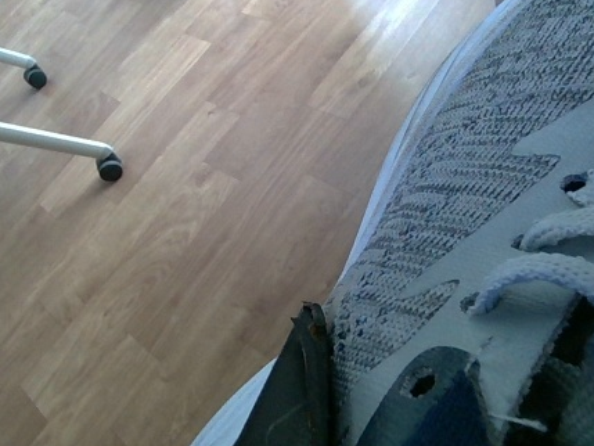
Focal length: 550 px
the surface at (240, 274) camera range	887 mm
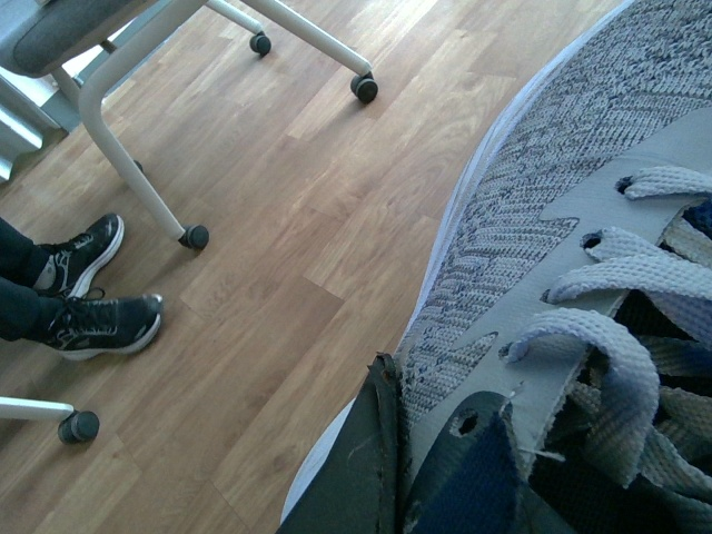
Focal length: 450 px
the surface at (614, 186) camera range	90 mm
